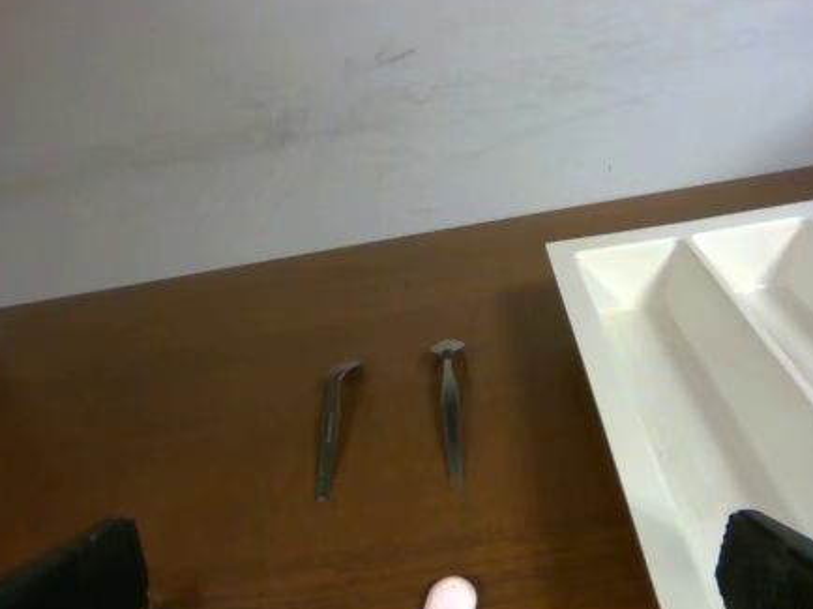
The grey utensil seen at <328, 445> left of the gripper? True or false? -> true
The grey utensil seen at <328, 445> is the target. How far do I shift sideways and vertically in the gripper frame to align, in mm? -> Left 66 millimeters / down 155 millimeters.
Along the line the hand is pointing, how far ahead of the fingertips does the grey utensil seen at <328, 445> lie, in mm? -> 234 millimeters.
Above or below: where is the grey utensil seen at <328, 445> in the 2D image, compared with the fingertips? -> Above.
